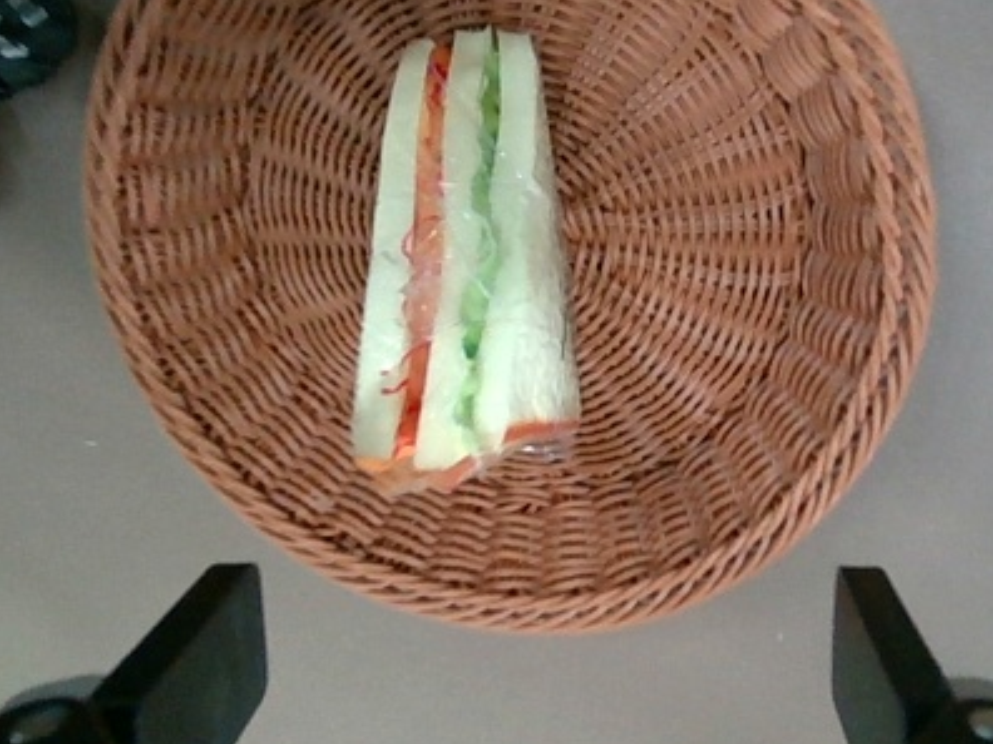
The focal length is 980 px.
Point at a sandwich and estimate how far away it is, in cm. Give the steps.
Position in the image: (467, 256)
Edge pixels: (369, 260), (565, 260)
Size in pixels = 565 - 369 = 196 px
True size ≈ 6.3 cm
Depth = focal length * true size / size in pixels = 980 * 6.3 / 196 = 31.5 cm
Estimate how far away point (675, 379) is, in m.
0.371
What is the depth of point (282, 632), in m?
0.453
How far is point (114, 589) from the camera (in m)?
0.461
